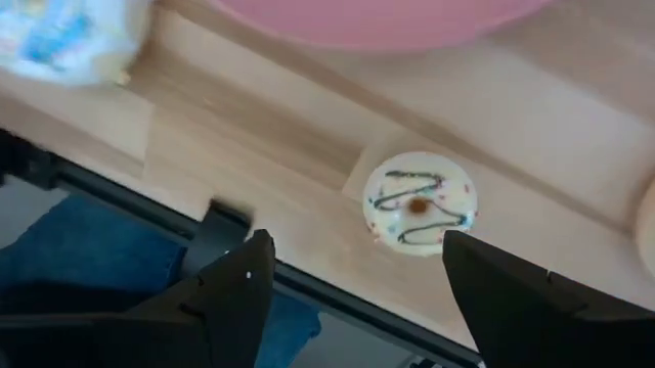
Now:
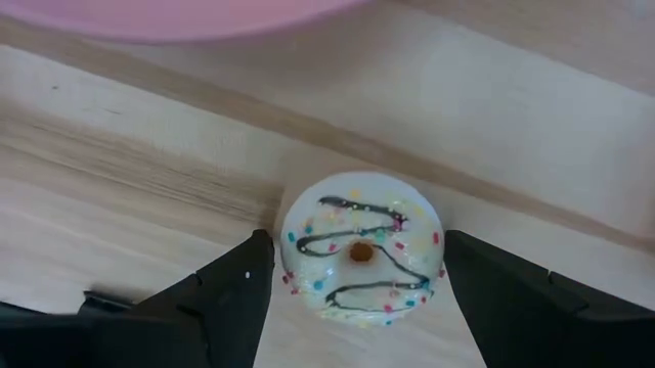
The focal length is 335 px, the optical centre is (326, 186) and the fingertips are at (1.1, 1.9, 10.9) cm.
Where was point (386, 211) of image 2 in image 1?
[429, 175]
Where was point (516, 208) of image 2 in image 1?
[521, 181]
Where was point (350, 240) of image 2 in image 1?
[409, 198]
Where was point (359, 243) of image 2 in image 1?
[415, 200]
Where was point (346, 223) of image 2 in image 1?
[404, 186]
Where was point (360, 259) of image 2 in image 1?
[418, 210]
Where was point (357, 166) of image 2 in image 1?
[418, 139]
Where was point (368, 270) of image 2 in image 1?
[424, 217]
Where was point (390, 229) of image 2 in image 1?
[434, 187]
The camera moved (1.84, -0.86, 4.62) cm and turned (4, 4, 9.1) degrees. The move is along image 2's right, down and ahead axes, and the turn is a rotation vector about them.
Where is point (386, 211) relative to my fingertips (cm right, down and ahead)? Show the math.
Match in image 1: (429, 175)
Lens distortion: small
Without the rotation = (429, 175) rotated by (-4, -4, -9.1) degrees = (403, 184)
Disparity in y = 184 - 211 = -27 px
Pixels from centre = 184 - 186 = -2 px
Depth = (focal length * move down - pixels from centre * move ahead) / disparity = (335 * (-0.86) - (-2) * 4.62) / (-27) = (-288.1 - (-9.24)) / (-27) = -278.86 / (-27) = 10.3 cm
Right of the camera = (x - centre x) * depth / focal length = (386 - 326) * 10.3 / 335 = 1.8 cm
Down from the camera = (y - centre y) * depth / focal length = (211 - 186) * 10.3 / 335 = 0.8 cm
Offset = (right, down, depth) - fingertips = (1.8, 0.8, 10.3) - (1.1, 1.9, 10.9) = (0.7, -1.1, -0.6) cm
If I closed now, would that point be between the fingertips? maybe
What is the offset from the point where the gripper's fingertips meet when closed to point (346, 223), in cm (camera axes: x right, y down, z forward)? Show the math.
Match in image 1: (404, 186)
Lens distortion: small
Without the rotation = (404, 186) rotated by (-4, -4, -9.1) degrees = (381, 199)
Disparity in x = 381 - 346 = 35 px
Pixels from centre = 381 - 326 = 55 px
Depth = (focal length * move right - pixels from centre * move ahead) / disparity = (335 * 1.84 - 55 * 4.62) / 35 = (616.4 - 254.1) / 35 = 362.3 / 35 = 10.4 cm
Right of the camera = (x - centre x) * depth / focal length = (346 - 326) * 10.4 / 335 = 0.6 cm
Down from the camera = (y - centre y) * depth / focal length = (223 - 186) * 10.4 / 335 = 1.1 cm
Offset = (right, down, depth) - fingertips = (0.6, 1.1, 10.4) - (1.1, 1.9, 10.9) = (-0.5, -0.8, -0.5) cm
If I closed now, would that point be between the fingertips? yes
